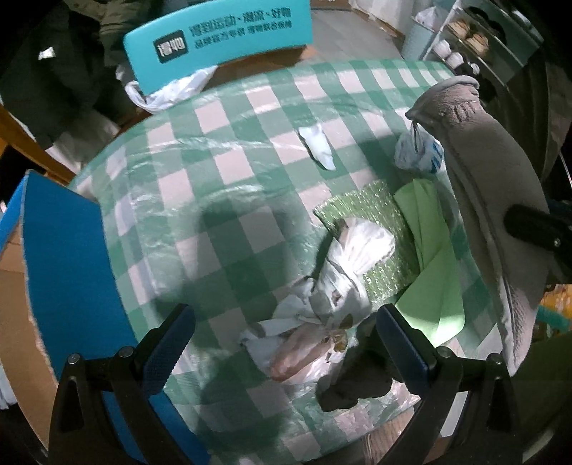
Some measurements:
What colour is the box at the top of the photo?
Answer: The box at the top is turquoise blue.
Estimate the distance from the camera to the small white sock @ (318, 147).
Answer: 20.2 centimeters
Which of the worktop @ (229, 186) and the pale patterned garment @ (333, 297) is the camera farther from?
Answer: the worktop
Can you estimate how far the worktop @ (229, 186) is from the spot @ (354, 383)?
Answer: 20.3 centimeters
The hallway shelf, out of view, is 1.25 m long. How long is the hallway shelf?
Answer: 1.25 m
Estimate the distance that separates the pale patterned garment @ (333, 297) and the surface at (370, 166).
Answer: 15.3 centimeters
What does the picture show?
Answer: A robot gripper hovers over a table with a green and white checked cloth, on which several crumpled fabric items lie, with boxes around it.
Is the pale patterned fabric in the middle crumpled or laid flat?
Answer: It is crumpled.
